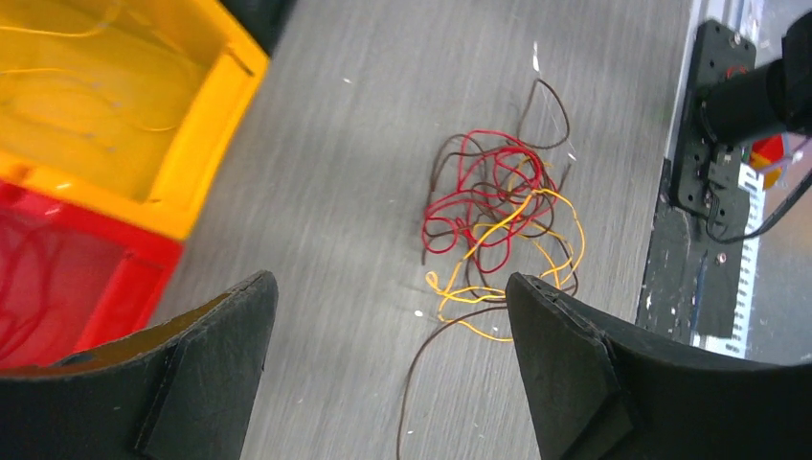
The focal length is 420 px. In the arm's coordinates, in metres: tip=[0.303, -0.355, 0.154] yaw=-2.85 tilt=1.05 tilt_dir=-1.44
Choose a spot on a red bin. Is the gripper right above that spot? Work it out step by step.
Red bin: at (58, 288)
Where the gripper would land: (345, 288)
Error right in the picture ≈ -0.163 m
Error up in the picture ≈ -0.002 m
Picture right, in the arm's axes = (cos(yaw), sin(yaw)) = (cos(-2.85), sin(-2.85)) = (-0.958, -0.287)
Picture up, in the arm's axes = (-sin(yaw), cos(yaw)) = (0.287, -0.958)
Move = error right × picture right + error up × picture up = -0.163 × (-0.958, -0.287) + (-0.002) × (0.287, -0.958) = (0.156, 0.049) m
Goal = tip + move = (0.303, -0.355) + (0.156, 0.049) = (0.459, -0.306) m
Distance to move = √(0.156² + 0.049²) = 0.164 m
Lined up (within 0.02 m)? 0.164 ≥ 0.02, so no
